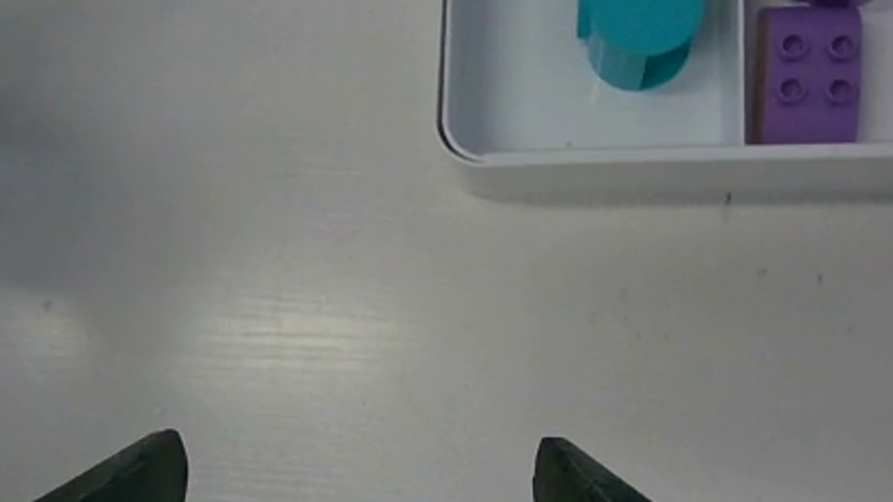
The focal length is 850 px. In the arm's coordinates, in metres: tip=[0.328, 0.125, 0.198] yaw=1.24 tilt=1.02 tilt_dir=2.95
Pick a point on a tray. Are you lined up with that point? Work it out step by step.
Tray: at (693, 166)
Spot straight below the gripper: (482, 461)
Error right in the picture ≈ 0.078 m
Error up in the picture ≈ 0.101 m
Picture right, in the arm's axes = (cos(yaw), sin(yaw)) = (cos(1.24), sin(1.24)) = (0.325, 0.946)
Picture up, in the arm's axes = (-sin(yaw), cos(yaw)) = (-0.946, 0.325)
Move = error right × picture right + error up × picture up = 0.078 × (0.325, 0.946) + 0.101 × (-0.946, 0.325) = (-0.070, 0.107) m
Target = tip + move = (0.328, 0.125) + (-0.070, 0.107) = (0.258, 0.232) m
Distance to move = √((-0.070)² + 0.107²) = 0.128 m
Lined up (within 0.02 m)? 0.128 ≥ 0.02, so no
